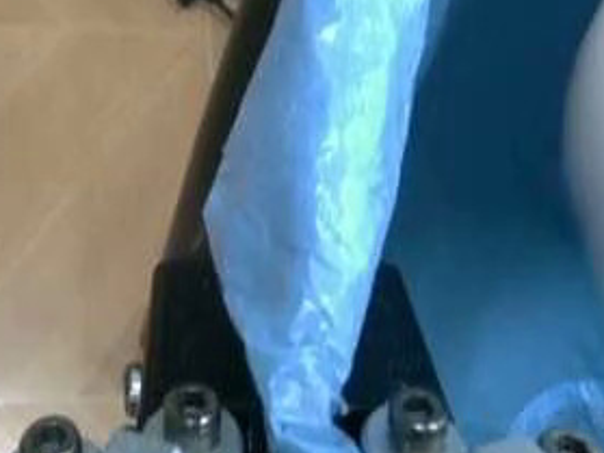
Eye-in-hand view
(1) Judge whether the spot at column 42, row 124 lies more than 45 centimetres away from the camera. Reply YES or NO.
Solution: YES.
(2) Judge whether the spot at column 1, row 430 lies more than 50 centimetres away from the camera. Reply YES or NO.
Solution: YES.
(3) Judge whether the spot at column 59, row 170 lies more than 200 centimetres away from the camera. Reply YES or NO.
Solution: NO.
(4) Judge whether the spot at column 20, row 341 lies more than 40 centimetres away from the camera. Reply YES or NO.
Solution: YES.
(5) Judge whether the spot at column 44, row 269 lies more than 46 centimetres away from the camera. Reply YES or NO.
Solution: YES.
